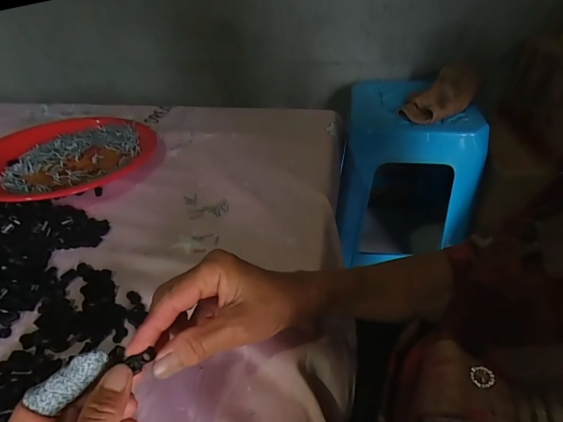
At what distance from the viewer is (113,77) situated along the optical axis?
956 millimetres

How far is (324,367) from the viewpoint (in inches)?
11.64

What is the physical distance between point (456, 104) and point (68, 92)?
107.9 cm

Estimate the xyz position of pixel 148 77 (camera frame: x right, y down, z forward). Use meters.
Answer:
(-0.368, -0.374, 0.936)

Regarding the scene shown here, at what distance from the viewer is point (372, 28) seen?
2.398 feet

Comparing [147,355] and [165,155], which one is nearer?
[147,355]

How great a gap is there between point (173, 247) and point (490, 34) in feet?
2.741

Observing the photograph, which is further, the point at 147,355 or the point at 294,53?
the point at 294,53

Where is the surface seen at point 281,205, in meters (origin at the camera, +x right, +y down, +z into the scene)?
(0.001, -0.007, 0.460)

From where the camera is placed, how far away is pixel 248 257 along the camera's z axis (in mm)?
399

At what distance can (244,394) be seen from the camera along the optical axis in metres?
0.279

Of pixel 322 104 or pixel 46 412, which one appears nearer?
pixel 46 412

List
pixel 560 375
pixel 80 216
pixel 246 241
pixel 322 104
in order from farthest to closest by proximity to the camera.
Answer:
pixel 322 104, pixel 80 216, pixel 246 241, pixel 560 375

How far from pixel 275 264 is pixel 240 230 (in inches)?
2.74

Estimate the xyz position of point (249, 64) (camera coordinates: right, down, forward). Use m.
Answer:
(-0.077, -0.364, 0.807)

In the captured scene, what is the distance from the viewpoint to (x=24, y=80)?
1011mm

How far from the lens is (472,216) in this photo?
723 millimetres

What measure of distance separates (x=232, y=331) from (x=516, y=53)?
0.906 meters

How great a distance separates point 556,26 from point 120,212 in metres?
0.974

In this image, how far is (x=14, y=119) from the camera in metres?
0.713

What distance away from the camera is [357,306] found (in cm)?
29.0

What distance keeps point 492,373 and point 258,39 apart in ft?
2.246

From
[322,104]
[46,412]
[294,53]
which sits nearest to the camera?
[46,412]
